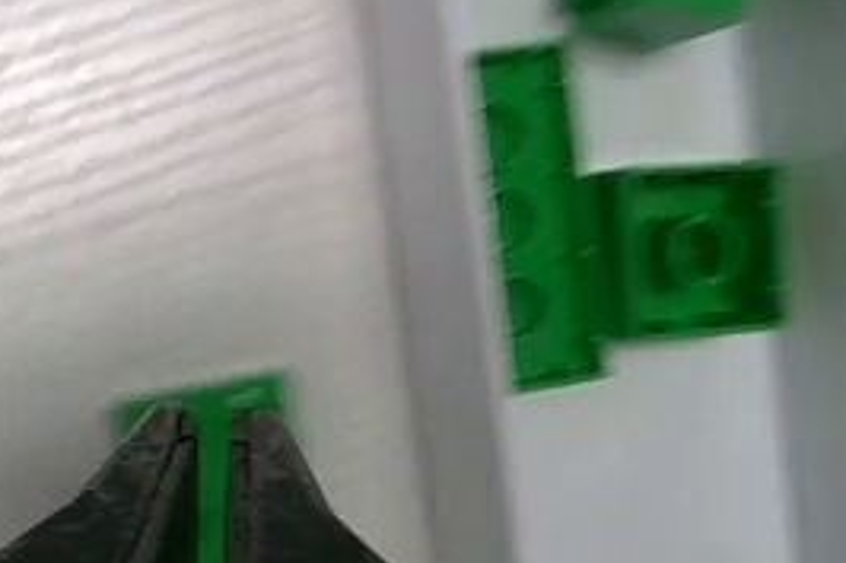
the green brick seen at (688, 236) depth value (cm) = 23.2
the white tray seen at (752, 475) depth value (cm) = 25.5
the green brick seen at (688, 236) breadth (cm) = 3.4
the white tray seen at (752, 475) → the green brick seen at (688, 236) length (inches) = 2.2
